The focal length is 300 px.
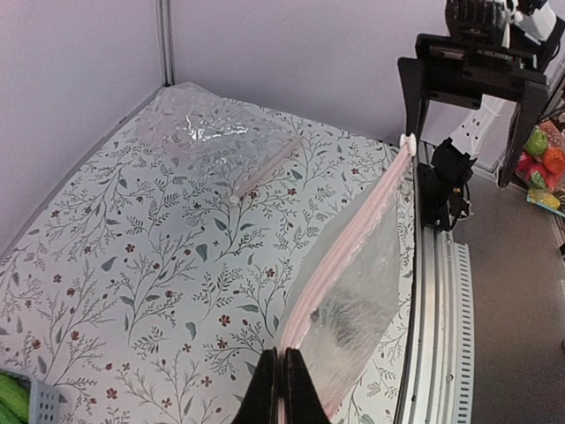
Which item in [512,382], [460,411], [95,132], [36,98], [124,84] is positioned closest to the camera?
[460,411]

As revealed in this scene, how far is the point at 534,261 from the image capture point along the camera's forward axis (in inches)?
21.34

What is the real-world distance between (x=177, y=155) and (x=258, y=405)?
0.607 meters

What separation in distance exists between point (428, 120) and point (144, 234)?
2.431 ft

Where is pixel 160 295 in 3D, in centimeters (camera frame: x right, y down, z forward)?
(-17.9, 13.1, 41.5)

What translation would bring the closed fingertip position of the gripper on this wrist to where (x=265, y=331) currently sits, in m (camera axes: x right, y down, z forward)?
(-0.021, 0.124, 0.310)

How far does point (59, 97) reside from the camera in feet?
1.526

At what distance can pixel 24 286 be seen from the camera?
373 mm

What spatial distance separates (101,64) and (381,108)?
2.287ft

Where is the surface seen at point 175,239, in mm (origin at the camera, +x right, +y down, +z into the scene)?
(-174, 53, 481)

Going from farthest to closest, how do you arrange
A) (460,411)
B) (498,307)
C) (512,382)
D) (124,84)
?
(124,84), (498,307), (512,382), (460,411)

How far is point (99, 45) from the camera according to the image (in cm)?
51.6

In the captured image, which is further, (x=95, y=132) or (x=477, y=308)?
(x=95, y=132)

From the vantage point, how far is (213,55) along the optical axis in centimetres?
75.2

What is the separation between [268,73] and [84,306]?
0.687 metres

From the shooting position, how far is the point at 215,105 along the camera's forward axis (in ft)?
2.448

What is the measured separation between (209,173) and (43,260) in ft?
1.190

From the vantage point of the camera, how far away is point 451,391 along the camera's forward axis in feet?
1.171

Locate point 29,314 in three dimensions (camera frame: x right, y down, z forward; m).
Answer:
(-0.403, 0.170, 0.348)

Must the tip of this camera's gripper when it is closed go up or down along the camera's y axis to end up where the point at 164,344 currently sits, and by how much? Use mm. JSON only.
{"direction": "down", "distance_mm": 138}

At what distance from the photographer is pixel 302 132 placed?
2.325 ft

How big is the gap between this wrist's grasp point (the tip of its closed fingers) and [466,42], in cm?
25.0

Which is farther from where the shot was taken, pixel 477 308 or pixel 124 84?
pixel 124 84

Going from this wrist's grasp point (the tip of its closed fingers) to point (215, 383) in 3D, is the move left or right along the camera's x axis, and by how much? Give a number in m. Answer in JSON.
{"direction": "left", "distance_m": 0.085}

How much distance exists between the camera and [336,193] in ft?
1.948

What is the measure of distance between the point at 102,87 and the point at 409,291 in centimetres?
77.1

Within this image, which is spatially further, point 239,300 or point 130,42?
point 130,42
